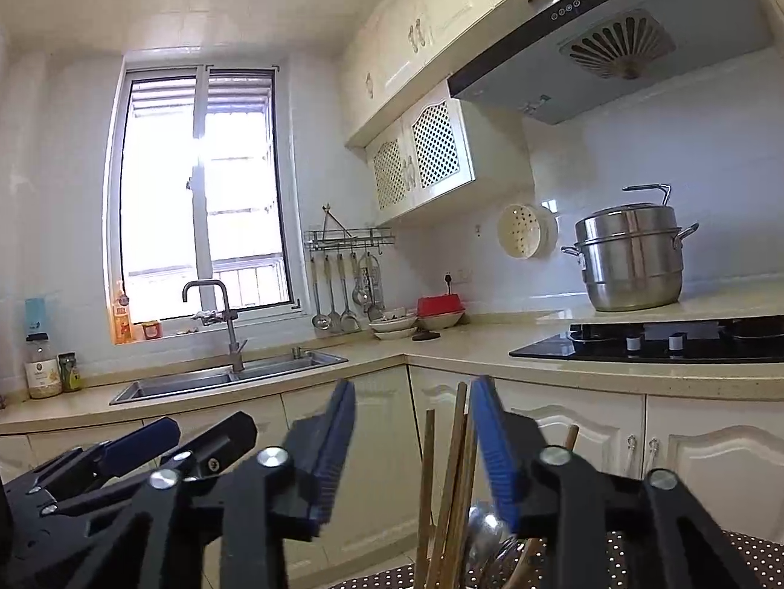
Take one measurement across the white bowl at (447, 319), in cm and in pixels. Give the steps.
True size ~ 20.1 cm
Edges: (419, 325), (460, 318)
Apparent size = sqrt((460 - 419)**2 + (325 - 318)**2) = 42 px
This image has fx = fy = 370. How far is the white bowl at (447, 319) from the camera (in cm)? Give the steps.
Distance from the camera = focal length * true size / apparent size = 370 * 20.1 / 42 = 177.1 cm
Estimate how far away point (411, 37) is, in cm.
120.4
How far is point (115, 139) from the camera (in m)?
1.241
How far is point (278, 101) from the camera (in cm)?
168.2
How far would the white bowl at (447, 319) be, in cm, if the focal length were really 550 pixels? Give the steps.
Distance from the camera = focal length * true size / apparent size = 550 * 20.1 / 42 = 263.2 cm
